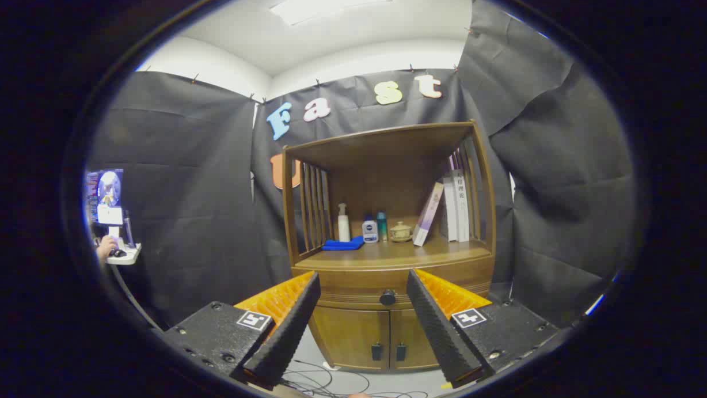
How far away does the blue cap near 369,218 sit from the point where this was shot? I need it in cm. Return JSON.
Answer:
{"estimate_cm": 76.1}
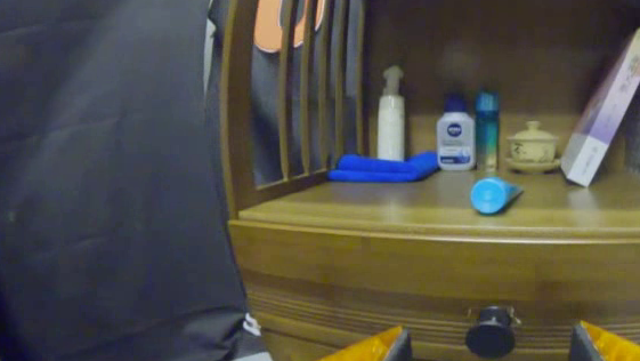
How far away does the white pump bottle near 391,117 sit from the point where this was shot? I need it in cm. Return JSON.
Answer:
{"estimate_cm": 68.7}
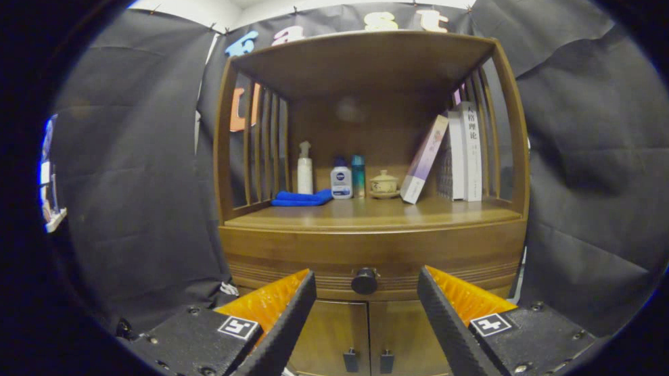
How far away does the white pump bottle near 304,168 sit from the point where this was shot? I need it in cm. Return JSON.
Answer:
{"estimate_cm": 65.2}
